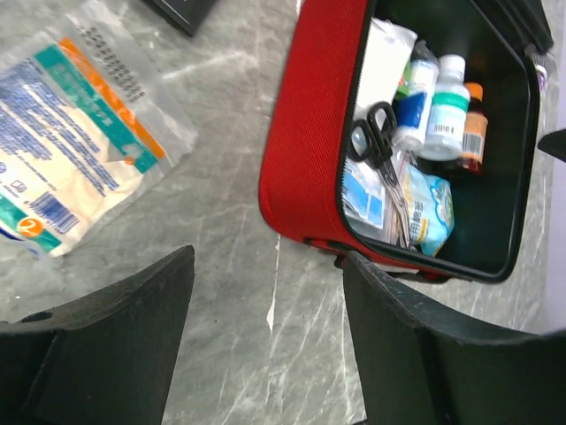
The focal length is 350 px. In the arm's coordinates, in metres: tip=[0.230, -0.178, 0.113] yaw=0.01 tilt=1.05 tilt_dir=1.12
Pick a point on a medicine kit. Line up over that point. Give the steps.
Medicine kit: pixel (408, 174)
Going straight down, the gripper lands at: (181, 241)
Gap right in the image ≈ 0.214 m
Gap up in the image ≈ 0.059 m
Image right, in the arm's axes = (cos(yaw), sin(yaw)) = (cos(0.01), sin(0.01)) = (1.000, 0.010)
Image up, in the arm's axes = (-sin(yaw), cos(yaw)) = (-0.010, 1.000)
Move = gap right · image right + gap up · image up = 0.214 · (1.000, 0.010) + 0.059 · (-0.010, 1.000) = (0.213, 0.061) m
Target = tip + move = (0.230, -0.178) + (0.213, 0.061) = (0.443, -0.117) m
Distance to move = √(0.213² + 0.061²) = 0.222 m
Already lined up (within 0.02 m)? 0.222 ≥ 0.02, so no
